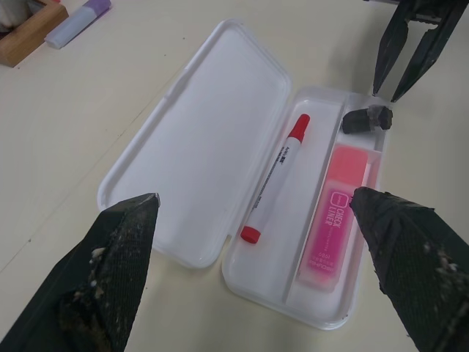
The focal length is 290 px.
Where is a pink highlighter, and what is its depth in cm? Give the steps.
Location: (321, 263)
Opposite edges: (315, 212), (351, 222)
Apparent span = sqrt((351 - 315)^2 + (222 - 212)^2) = 37 px
Real span: about 2.6 cm
Distance = focal length * real span / apparent span = 290 * 2.6 / 37 = 20.4 cm
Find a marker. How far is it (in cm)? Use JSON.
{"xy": [271, 188], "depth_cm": 22.3}
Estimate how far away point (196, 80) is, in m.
0.21
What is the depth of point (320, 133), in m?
0.26
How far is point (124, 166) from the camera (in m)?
0.17
